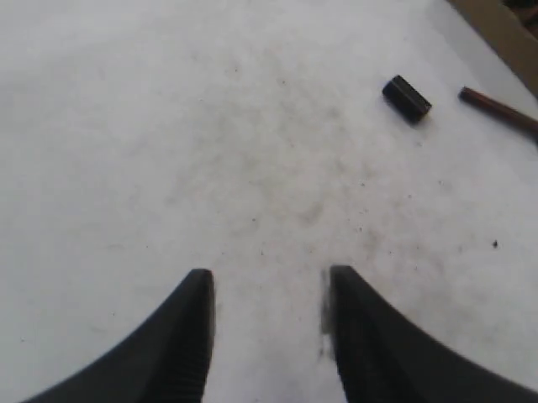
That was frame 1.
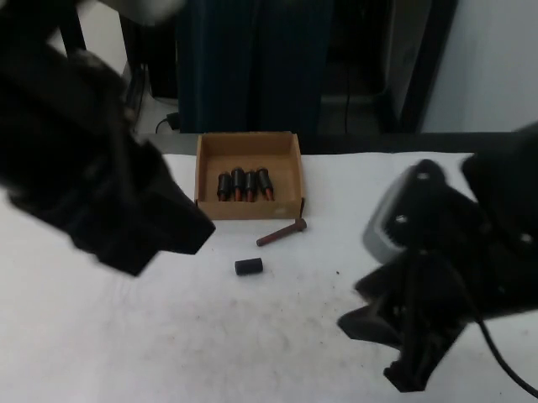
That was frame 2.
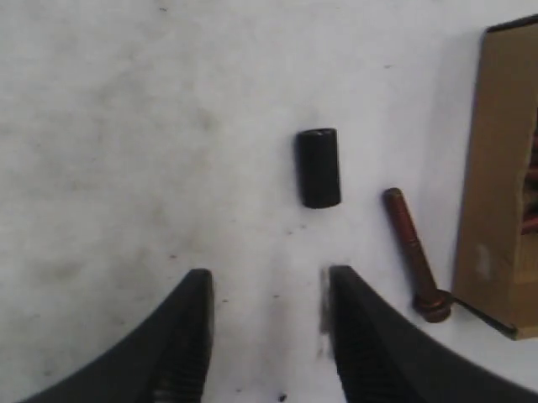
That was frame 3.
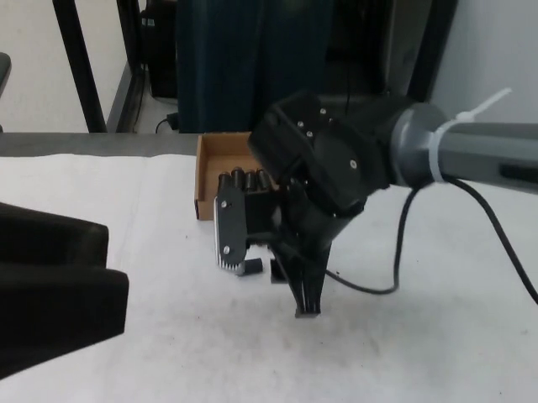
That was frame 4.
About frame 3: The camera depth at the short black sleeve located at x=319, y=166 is 17.5 centimeters.
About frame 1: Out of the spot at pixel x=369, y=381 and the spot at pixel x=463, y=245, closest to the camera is the spot at pixel x=369, y=381.
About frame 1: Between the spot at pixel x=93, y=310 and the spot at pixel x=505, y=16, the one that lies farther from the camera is the spot at pixel x=505, y=16.
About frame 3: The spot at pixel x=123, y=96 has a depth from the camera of 15.5 centimeters.
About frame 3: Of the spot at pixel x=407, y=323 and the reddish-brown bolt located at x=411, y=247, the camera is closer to the spot at pixel x=407, y=323.
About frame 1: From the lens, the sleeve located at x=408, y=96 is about 29.0 centimeters away.
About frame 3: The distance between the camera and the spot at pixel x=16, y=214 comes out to 14.8 centimeters.
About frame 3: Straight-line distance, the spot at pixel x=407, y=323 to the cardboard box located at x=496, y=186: 14.8 centimeters.
